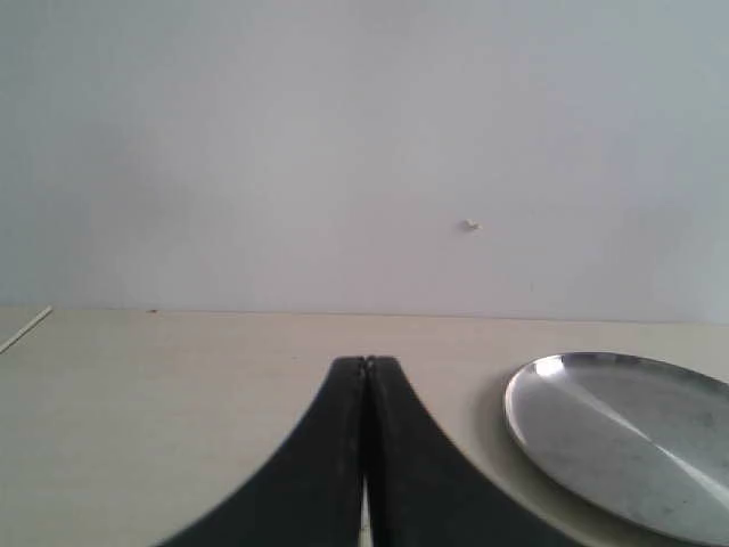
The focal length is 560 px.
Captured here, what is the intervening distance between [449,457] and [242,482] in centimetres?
39.4

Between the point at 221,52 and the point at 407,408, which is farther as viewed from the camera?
the point at 221,52

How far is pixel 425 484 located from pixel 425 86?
1.844 ft

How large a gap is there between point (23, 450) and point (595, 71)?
2.084 ft

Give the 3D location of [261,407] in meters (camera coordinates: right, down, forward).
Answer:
(-0.093, 0.147, 0.519)

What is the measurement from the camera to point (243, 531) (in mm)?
60

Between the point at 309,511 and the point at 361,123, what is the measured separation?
56.7 centimetres

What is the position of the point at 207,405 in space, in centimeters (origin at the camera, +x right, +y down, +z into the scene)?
(-14.3, 14.5, 52.0)

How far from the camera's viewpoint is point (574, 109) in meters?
0.60

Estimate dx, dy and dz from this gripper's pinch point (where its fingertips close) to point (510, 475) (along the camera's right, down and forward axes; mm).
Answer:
(115, 147, 326)

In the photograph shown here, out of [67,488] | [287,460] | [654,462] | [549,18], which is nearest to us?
[287,460]

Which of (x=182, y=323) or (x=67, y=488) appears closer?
(x=67, y=488)

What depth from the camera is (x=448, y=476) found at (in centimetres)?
7.3

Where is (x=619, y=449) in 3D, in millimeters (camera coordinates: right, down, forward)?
(218, 171, 481)

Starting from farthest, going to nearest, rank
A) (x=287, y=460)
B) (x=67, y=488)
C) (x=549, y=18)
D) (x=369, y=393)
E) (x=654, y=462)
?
(x=549, y=18) > (x=654, y=462) > (x=67, y=488) > (x=369, y=393) > (x=287, y=460)

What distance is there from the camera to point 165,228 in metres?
0.65

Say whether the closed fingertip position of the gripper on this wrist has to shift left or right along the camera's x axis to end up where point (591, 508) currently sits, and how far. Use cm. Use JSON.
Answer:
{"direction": "right", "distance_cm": 16.6}

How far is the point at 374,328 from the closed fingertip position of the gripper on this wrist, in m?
0.56

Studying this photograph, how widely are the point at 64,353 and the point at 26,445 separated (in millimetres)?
153

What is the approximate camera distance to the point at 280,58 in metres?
0.58

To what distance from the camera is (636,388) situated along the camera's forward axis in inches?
22.36

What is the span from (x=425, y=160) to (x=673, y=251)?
0.32 meters

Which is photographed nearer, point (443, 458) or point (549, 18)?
point (443, 458)

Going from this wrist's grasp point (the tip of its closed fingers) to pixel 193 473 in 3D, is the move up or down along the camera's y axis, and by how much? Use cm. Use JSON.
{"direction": "down", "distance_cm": 14.2}

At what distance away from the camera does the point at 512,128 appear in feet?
2.01

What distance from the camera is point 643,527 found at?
387mm

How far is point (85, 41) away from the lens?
572 mm
